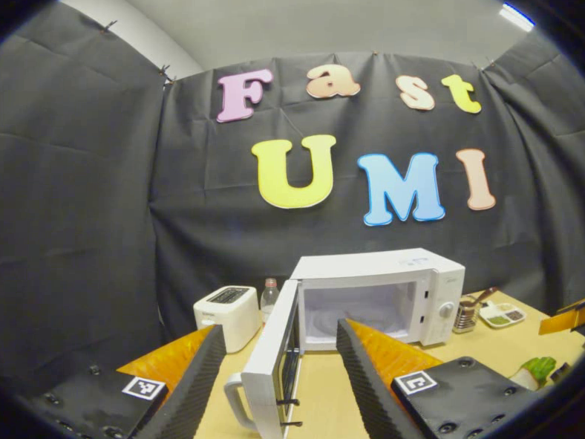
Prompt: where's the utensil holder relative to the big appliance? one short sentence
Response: The utensil holder is next to the microwave, on its right side.

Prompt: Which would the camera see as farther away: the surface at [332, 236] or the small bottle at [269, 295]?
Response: That would be the surface at [332, 236].

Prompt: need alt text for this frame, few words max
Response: Gripper facing an open white microwave

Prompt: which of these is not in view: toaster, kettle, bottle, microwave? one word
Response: kettle

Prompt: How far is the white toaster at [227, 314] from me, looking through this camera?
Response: It's 22.9 in away.

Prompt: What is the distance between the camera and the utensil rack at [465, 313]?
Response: Roughly 20.4 in.

